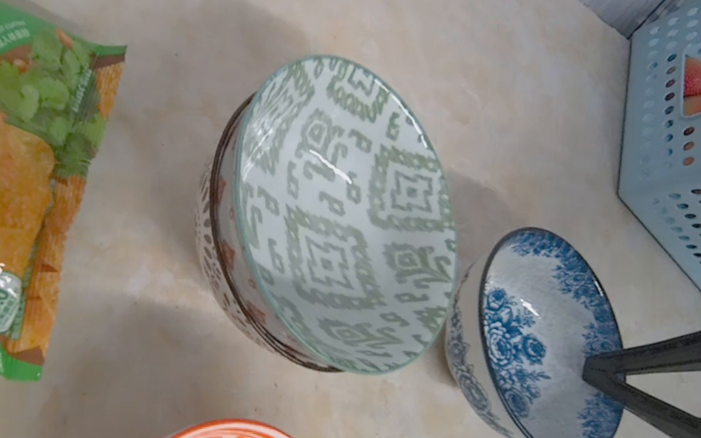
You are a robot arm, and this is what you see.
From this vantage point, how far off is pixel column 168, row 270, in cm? Depth: 24.3 cm.
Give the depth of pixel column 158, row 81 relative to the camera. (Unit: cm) About 25.7 cm from the camera.
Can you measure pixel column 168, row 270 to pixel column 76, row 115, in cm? 7.7 cm or so.
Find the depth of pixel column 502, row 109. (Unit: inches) I'd estimate 18.7 in.
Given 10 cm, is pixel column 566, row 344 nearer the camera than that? nope
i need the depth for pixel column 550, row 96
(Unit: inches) It's roughly 21.0 in from the lens.
